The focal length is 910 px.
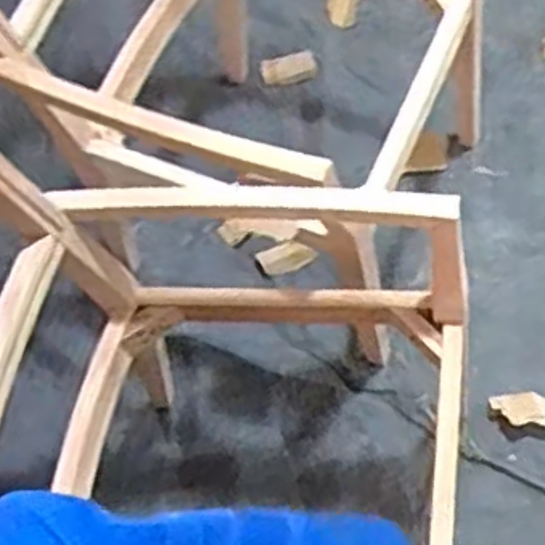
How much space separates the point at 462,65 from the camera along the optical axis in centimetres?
154.7

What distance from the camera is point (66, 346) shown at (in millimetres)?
1598

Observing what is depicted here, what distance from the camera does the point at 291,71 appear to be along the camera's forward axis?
1880mm

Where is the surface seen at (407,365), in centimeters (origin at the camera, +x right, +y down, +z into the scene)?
(23.2, 15.9, 153.6)

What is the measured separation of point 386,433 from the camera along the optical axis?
1.487m

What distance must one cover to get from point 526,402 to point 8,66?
91.9cm

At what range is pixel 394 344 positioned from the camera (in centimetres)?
155.5

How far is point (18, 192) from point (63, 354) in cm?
63.4

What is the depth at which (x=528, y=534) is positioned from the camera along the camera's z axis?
1380 millimetres

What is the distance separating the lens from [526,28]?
183.3 cm

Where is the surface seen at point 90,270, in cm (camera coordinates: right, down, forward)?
(-21.4, -0.3, 114.3)

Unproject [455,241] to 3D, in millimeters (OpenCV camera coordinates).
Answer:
(207, -34, 1004)

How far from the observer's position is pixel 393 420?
1496 mm

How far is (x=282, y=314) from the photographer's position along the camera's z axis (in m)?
1.189
